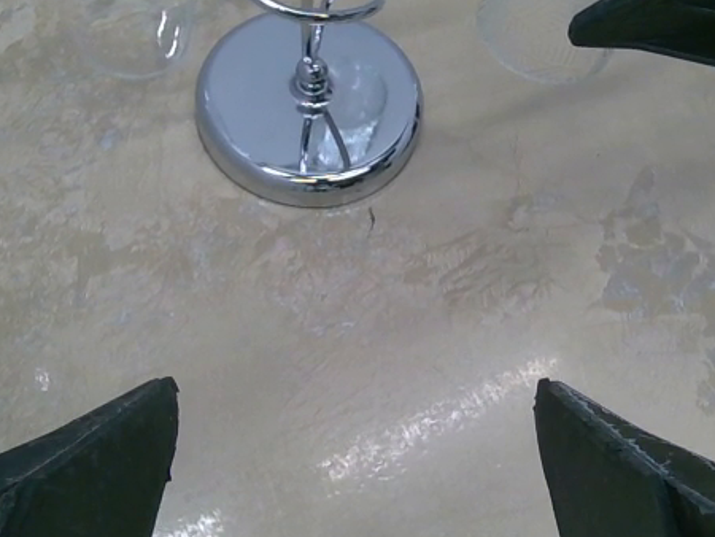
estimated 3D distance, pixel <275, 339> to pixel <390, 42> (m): 0.216
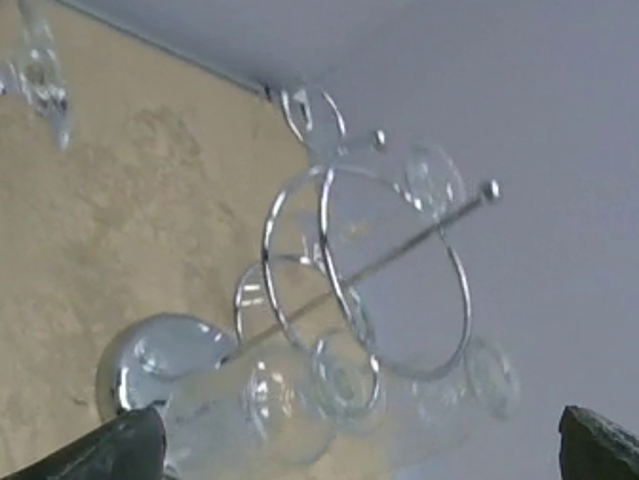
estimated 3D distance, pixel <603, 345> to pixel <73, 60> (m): 0.528
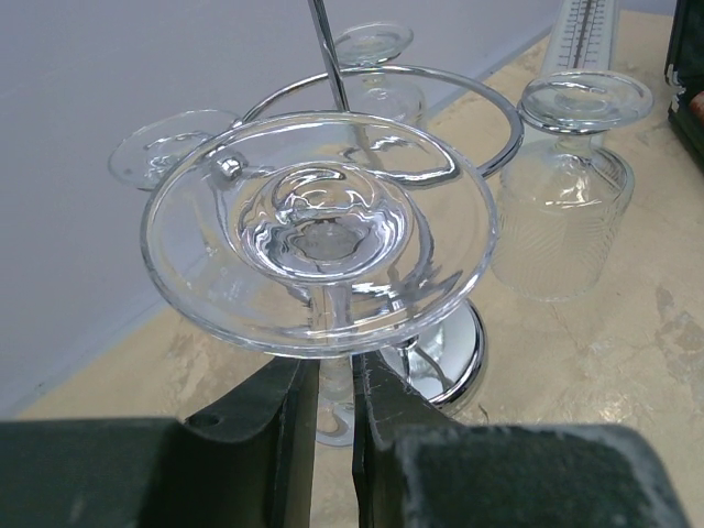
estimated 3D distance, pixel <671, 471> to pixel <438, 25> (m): 0.587
